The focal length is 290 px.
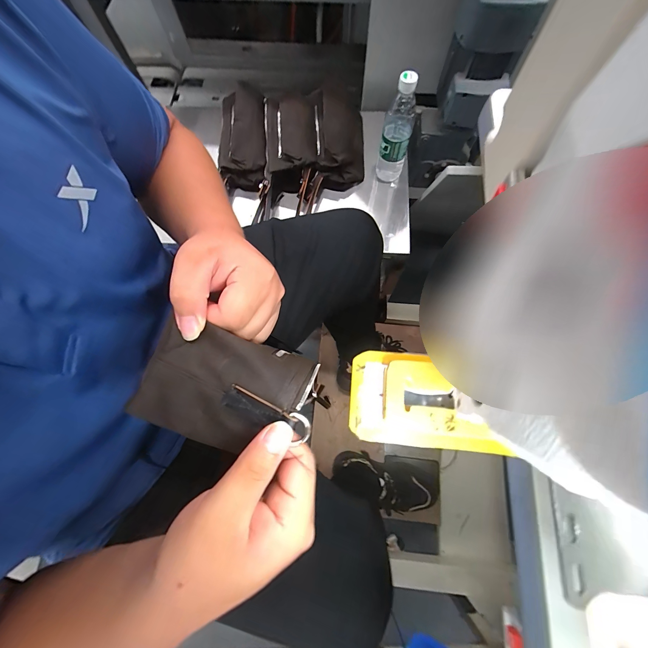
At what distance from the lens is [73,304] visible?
225 millimetres

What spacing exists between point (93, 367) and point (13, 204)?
12.8 centimetres

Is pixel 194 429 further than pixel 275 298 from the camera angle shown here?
No

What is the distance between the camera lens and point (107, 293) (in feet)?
0.81

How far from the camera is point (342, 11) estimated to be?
1.01 metres

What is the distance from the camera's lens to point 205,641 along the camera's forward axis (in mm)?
642

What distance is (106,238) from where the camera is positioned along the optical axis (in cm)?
23.4

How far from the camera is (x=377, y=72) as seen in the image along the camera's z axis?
2.649 ft

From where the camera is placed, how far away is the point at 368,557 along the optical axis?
0.39 meters

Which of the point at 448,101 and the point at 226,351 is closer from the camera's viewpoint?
the point at 226,351

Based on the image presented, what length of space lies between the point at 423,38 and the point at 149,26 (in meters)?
1.15

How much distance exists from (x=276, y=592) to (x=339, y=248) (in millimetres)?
574

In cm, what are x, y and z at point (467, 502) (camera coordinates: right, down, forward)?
(41.5, 51.7, 84.7)

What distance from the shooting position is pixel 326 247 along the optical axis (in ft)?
2.06

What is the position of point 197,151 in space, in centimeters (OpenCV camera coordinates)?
(-15.4, -21.0, 35.6)

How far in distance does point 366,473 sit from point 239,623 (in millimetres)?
471

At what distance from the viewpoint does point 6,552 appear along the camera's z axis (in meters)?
0.19

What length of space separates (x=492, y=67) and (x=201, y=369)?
2.624ft

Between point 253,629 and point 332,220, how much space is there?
632mm

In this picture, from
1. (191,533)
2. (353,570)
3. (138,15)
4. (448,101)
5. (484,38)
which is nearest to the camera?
(191,533)

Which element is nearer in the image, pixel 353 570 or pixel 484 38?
pixel 353 570

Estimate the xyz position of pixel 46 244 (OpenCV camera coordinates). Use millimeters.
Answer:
(-189, -54, 199)

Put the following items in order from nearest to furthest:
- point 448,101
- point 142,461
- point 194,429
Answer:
point 194,429
point 142,461
point 448,101
